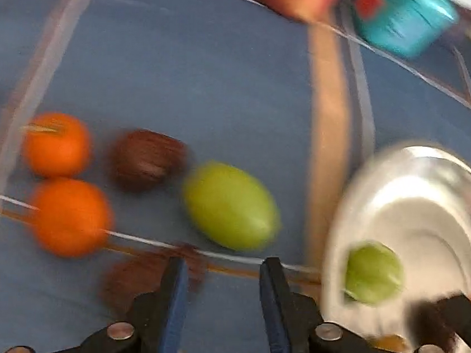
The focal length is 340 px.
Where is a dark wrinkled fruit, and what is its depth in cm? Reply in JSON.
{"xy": [144, 159], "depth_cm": 17.3}
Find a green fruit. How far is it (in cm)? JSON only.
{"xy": [228, 202], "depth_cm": 16.9}
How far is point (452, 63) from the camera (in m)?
0.351
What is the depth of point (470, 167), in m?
0.236
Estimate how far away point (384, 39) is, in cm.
29.4
